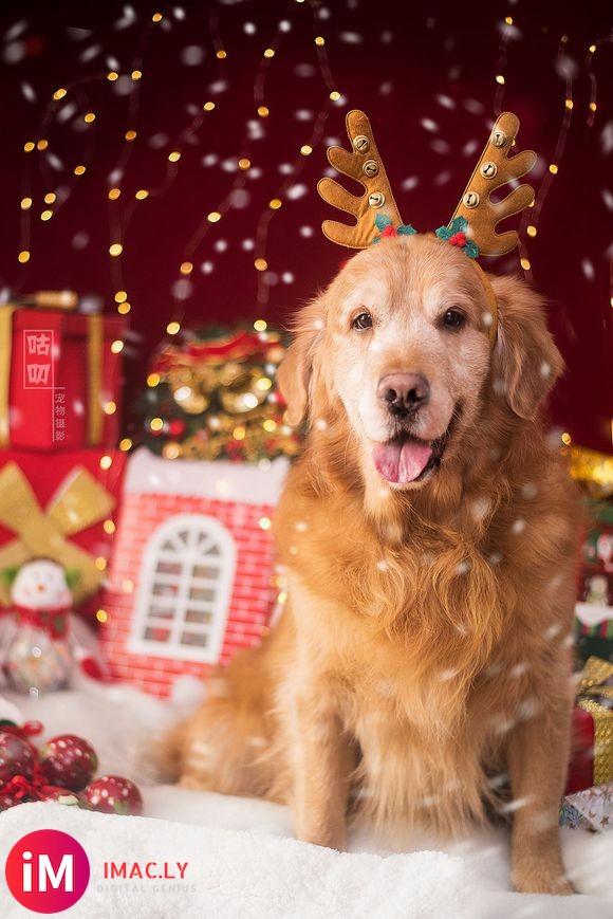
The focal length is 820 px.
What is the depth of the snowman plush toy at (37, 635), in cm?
175.2
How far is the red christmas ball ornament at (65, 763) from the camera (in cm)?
135.5
